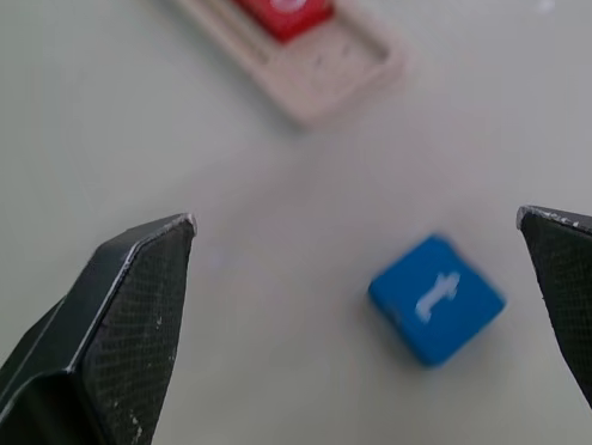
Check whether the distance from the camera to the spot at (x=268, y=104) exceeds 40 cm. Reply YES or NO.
NO
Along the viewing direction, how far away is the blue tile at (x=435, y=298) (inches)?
Looks like 5.1 in.
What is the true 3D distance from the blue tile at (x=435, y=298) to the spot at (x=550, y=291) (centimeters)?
4.1 cm
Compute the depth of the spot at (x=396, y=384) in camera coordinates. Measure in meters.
I'd estimate 0.122 m.
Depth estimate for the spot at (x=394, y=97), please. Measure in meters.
That's 0.172 m.
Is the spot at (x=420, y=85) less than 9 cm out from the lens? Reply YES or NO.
NO
